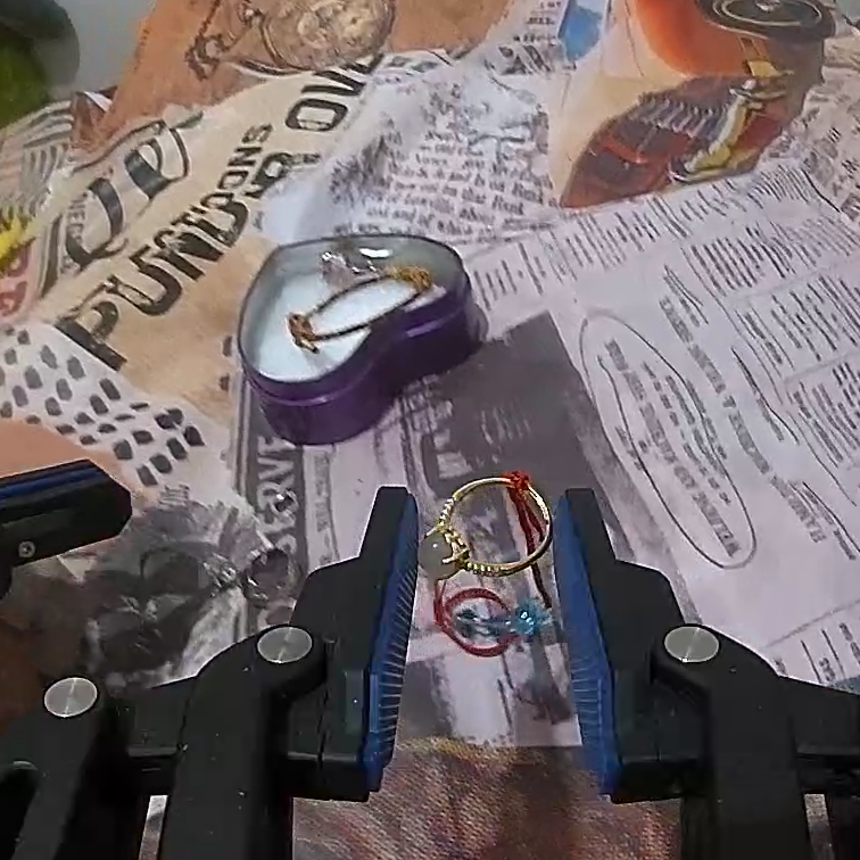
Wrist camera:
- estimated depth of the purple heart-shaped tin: 10.1 inches
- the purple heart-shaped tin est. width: 3.8 inches
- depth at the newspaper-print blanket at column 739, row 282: 11.5 inches
